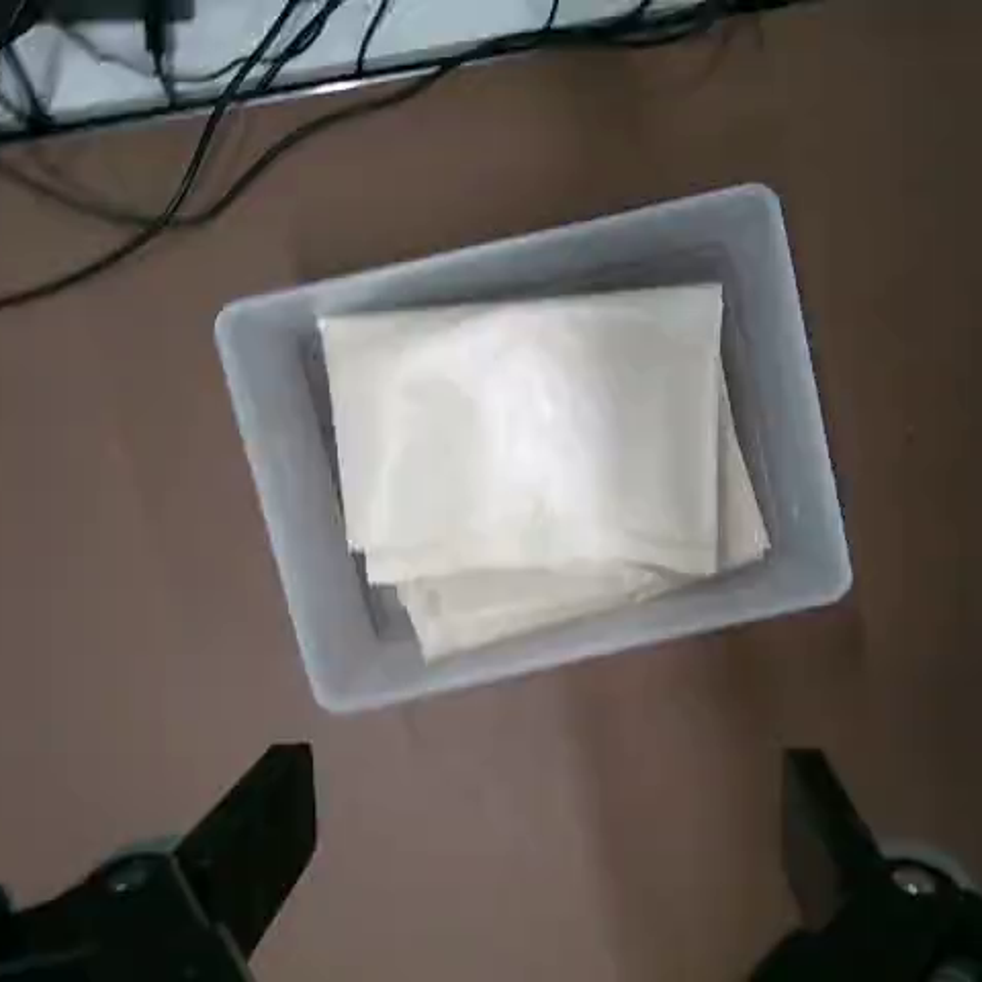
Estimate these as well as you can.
Prompt: to get to the box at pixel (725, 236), which way does the gripper go and how far on each axis
No need to be exact.
Response: You'd move 88 millimetres right, 179 millimetres up and 397 millimetres forward.

